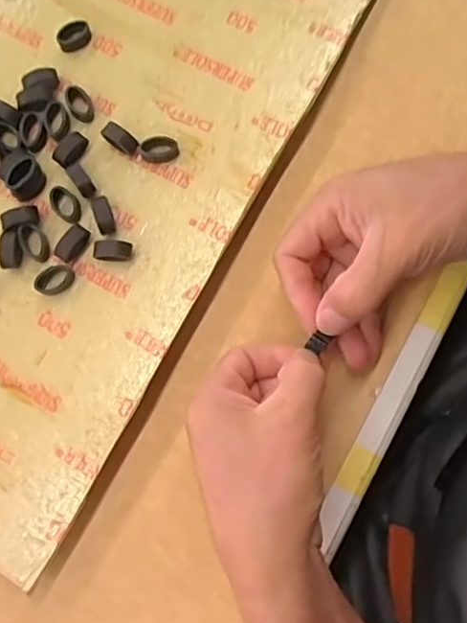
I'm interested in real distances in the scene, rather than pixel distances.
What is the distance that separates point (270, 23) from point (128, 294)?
19.2cm

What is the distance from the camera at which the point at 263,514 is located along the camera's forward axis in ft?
0.814

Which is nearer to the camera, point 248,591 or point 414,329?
point 248,591

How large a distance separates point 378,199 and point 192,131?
126 millimetres

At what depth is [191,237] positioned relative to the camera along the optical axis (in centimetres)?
33.3

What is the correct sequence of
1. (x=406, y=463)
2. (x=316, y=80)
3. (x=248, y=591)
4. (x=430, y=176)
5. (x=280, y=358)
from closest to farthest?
(x=248, y=591)
(x=430, y=176)
(x=280, y=358)
(x=316, y=80)
(x=406, y=463)

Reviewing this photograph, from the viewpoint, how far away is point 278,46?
35.7cm

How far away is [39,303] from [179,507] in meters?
0.138

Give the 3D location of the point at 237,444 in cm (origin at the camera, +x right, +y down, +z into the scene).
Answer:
(0.2, 5.9, 26.4)

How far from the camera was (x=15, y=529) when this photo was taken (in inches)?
12.15

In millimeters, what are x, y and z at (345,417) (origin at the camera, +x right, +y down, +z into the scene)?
(63, 59, 335)

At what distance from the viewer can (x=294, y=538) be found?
248mm

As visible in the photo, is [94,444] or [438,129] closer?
[94,444]

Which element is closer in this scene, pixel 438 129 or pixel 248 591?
pixel 248 591

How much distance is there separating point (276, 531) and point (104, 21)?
1.024 feet

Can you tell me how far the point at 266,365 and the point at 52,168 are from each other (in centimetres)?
16.9

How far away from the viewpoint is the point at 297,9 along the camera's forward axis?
0.363 meters

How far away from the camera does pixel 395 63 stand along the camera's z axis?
0.368m

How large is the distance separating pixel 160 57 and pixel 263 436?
24.0cm

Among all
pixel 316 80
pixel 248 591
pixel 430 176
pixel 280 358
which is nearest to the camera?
pixel 248 591

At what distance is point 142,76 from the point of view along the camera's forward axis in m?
0.355

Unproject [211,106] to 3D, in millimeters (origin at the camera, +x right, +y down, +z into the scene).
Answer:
(-14, -124, 350)

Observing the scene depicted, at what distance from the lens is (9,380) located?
1.056 ft
